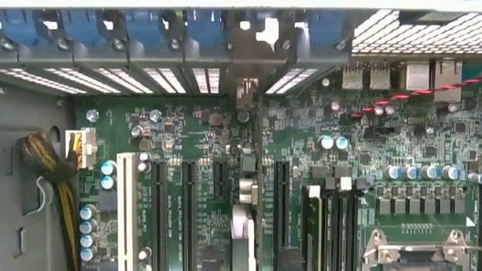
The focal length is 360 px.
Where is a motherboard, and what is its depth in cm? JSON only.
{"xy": [203, 184], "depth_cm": 24.1}
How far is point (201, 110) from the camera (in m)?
0.24
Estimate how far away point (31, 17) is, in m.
0.12
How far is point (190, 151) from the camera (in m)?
0.24
